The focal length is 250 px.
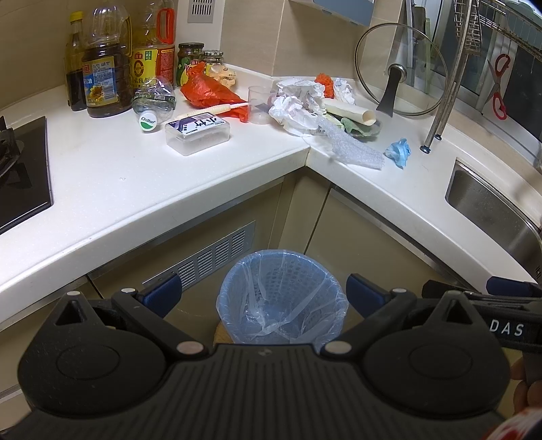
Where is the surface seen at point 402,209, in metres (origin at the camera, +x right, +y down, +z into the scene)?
(0.197, -0.007, 0.323)

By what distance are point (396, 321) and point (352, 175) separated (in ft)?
1.046

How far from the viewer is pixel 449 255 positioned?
287mm

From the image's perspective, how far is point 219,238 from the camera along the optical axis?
1.336ft

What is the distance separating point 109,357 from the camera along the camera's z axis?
0.048 meters

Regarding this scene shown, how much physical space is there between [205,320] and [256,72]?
609 millimetres

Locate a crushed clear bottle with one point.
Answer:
(152, 103)

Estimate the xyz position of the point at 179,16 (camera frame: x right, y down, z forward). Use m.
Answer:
(-0.217, -0.503, 0.470)

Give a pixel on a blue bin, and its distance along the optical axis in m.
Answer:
(283, 301), 0.601 m

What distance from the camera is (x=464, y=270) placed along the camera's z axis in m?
0.273

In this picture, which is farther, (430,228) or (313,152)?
(313,152)

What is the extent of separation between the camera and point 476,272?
0.848ft

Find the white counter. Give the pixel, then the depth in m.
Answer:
[118, 176], 0.280 m

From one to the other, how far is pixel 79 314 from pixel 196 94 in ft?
1.464

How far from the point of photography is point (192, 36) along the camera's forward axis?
535 millimetres

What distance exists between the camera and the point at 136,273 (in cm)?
30.5

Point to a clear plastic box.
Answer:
(198, 132)

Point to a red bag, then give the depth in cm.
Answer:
(206, 91), 42.1 cm

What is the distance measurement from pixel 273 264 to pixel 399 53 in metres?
0.821

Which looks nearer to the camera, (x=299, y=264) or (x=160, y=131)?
(x=160, y=131)

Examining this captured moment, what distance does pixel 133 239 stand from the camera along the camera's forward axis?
0.794 ft

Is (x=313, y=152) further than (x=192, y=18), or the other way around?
(x=192, y=18)

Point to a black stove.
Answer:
(20, 176)
